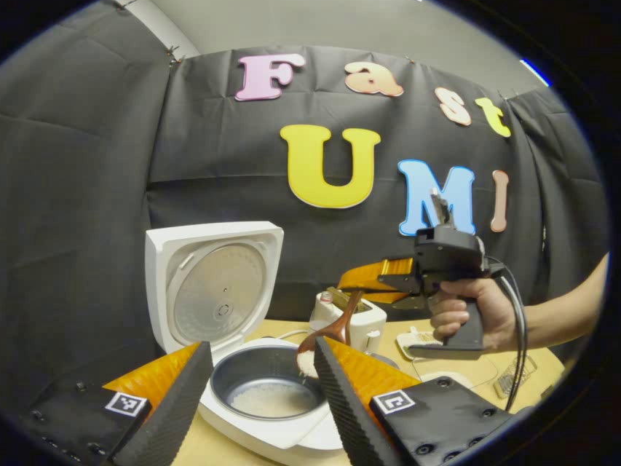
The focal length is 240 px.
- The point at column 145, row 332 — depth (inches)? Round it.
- Approximately 23 in.
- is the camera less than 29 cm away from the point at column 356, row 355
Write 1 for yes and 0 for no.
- 1
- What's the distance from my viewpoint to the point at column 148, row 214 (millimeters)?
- Approximately 669 mm.
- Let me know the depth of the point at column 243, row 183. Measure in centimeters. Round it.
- Approximately 74 cm.
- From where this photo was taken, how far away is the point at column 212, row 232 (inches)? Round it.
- Approximately 10 in.
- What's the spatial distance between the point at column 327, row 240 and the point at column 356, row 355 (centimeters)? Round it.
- Approximately 69 cm.
